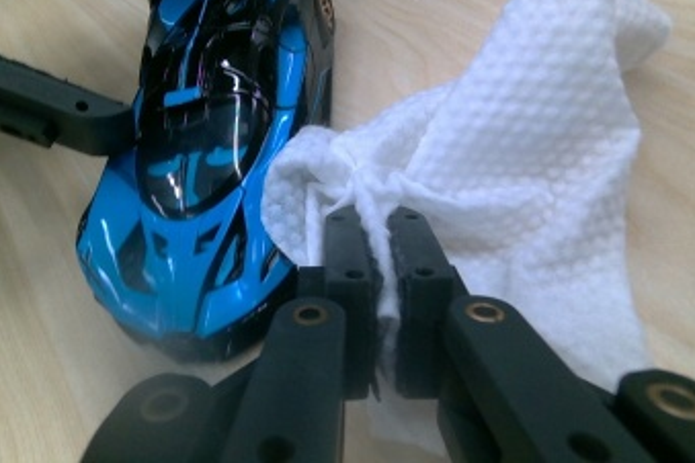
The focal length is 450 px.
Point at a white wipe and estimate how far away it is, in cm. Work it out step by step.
Location: (525, 177)
Endpoints: (268, 174), (626, 181)
Size in pixels = √((626 − 268)² + (181 − 174)²) = 358 px
Real size ≈ 7.4 cm
Depth = focal length × real size / size in pixels = 450 × 7.4 / 358 = 9.3 cm
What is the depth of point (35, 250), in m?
0.163
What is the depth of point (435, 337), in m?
0.071
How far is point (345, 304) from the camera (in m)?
0.072
